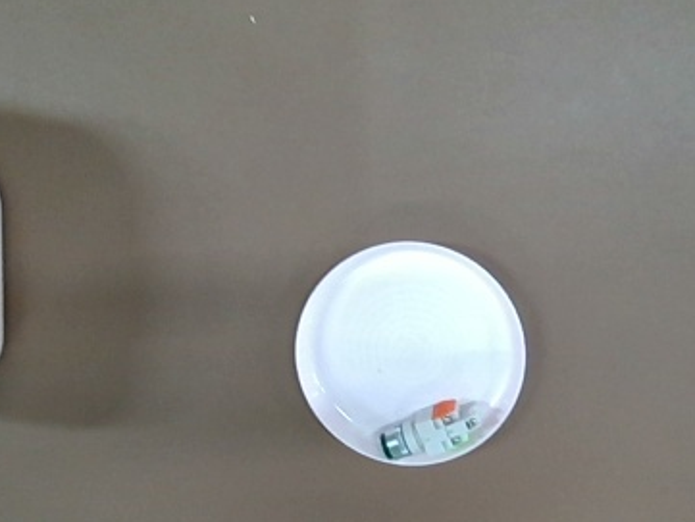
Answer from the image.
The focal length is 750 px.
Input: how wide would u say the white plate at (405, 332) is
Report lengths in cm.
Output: Approximately 18.4 centimeters.
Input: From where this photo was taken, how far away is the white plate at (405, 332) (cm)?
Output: About 60.4 centimeters.
